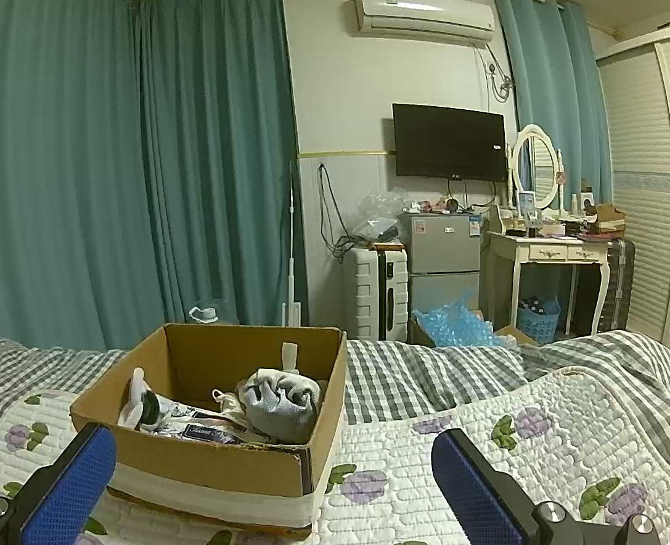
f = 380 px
Does the camera see the dressing table at (553, 255) at a greater distance than the open cardboard box at (214, 468)? Write 1 for yes and 0 for no. 1
Using depth, how far is the grey checked blanket at (430, 379) from the dressing table at (553, 255)? Give it in metres. Digits only. 1.71
Find the depth of the suitcase at (375, 292). Give it in metres. Digits only. 1.77
0.9 m: is pixel (559, 246) farther than that from the camera? Write 1 for yes and 0 for no. 1
In terms of distance to the camera, which is greater: the bundled grey cloth at (282, 400) or the small fridge at (442, 262)? small fridge
